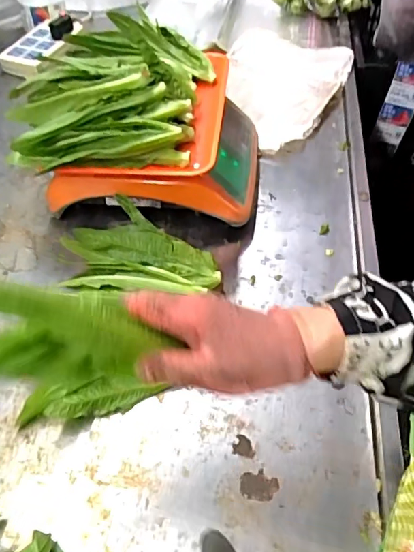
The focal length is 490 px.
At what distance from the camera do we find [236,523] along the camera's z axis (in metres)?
0.449

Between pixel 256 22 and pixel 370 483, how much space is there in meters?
1.085

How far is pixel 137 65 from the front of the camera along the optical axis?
0.657m

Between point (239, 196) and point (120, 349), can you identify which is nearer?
point (120, 349)

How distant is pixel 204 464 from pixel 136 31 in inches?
23.95

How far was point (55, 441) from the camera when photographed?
1.650 feet

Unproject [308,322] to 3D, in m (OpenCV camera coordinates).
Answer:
(0.073, 0.034, 0.353)

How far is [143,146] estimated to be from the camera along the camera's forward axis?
1.872ft

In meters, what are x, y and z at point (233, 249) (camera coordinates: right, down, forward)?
(0.037, -0.038, 0.692)

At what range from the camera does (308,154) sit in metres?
0.799

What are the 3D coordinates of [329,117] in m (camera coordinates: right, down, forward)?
(0.206, -0.267, 0.835)

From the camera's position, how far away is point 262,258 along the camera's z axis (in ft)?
2.143

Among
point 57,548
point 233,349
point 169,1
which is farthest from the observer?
point 169,1

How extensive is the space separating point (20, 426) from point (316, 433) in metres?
0.312

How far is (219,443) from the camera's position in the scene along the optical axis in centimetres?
49.8

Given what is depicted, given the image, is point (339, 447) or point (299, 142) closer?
point (339, 447)

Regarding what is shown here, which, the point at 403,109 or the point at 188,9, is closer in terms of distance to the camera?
the point at 403,109

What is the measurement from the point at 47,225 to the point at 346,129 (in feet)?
1.662

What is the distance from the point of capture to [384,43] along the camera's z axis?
92.0 centimetres

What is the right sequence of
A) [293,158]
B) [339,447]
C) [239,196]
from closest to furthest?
[339,447] < [239,196] < [293,158]

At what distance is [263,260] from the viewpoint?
651mm

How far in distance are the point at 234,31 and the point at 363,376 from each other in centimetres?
109.6

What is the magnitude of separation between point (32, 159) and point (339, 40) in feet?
2.344
